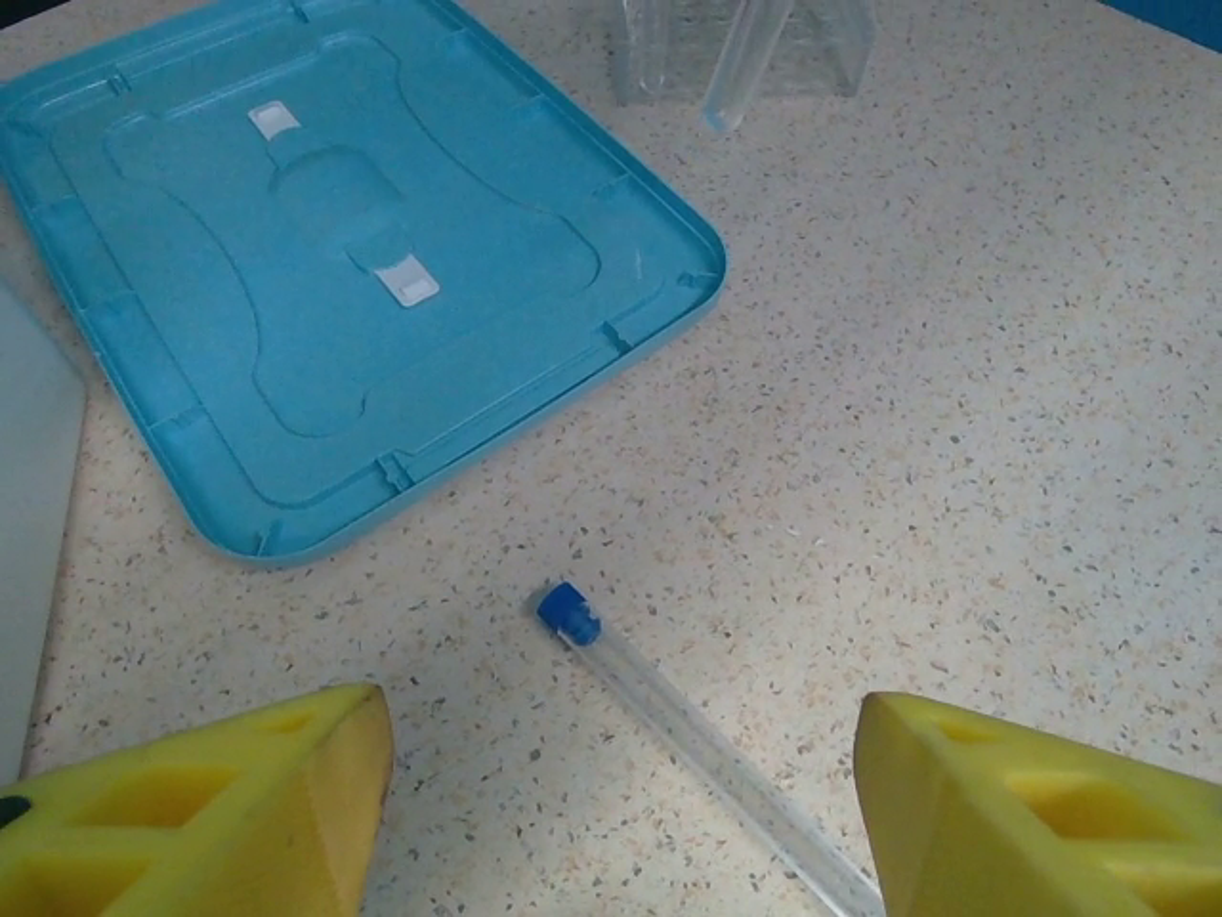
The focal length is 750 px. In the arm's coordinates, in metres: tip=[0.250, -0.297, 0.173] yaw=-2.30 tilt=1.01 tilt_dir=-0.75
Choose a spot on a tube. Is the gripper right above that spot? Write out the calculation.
Tube: pixel (697, 749)
Where the gripper would land: (603, 832)
Error right in the picture ≈ 0.030 m
Error up in the picture ≈ 0.024 m
Picture right, in the arm's axes = (cos(yaw), sin(yaw)) = (cos(-2.30), sin(-2.30)) = (-0.666, -0.746)
Picture up, in the arm's axes = (-sin(yaw), cos(yaw)) = (0.746, -0.666)
Move = error right · picture right + error up · picture up = 0.030 · (-0.666, -0.746) + 0.024 · (0.746, -0.666) = (-0.002, -0.038) m
Goal = tip + move = (0.250, -0.297) + (-0.002, -0.038) = (0.248, -0.335) m
Distance to move = √((-0.002)² + (-0.038)²) = 0.038 m
Lined up (within 0.02 m)? 0.038 ≥ 0.02, so no
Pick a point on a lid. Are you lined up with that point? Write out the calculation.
Lid: pixel (344, 287)
Where the gripper would land: (603, 832)
Error right in the picture ≈ -0.119 m
Error up in the picture ≈ 0.214 m
Picture right, in the arm's axes = (cos(yaw), sin(yaw)) = (cos(-2.30), sin(-2.30)) = (-0.666, -0.746)
Picture up, in the arm's axes = (-sin(yaw), cos(yaw)) = (0.746, -0.666)
Move = error right · picture right + error up · picture up = -0.119 · (-0.666, -0.746) + 0.214 · (0.746, -0.666) = (0.239, -0.054) m
Goal = tip + move = (0.250, -0.297) + (0.239, -0.054) = (0.489, -0.351) m
Distance to move = √(0.239² + (-0.054)²) = 0.245 m
Lined up (within 0.02 m)? 0.245 ≥ 0.02, so no
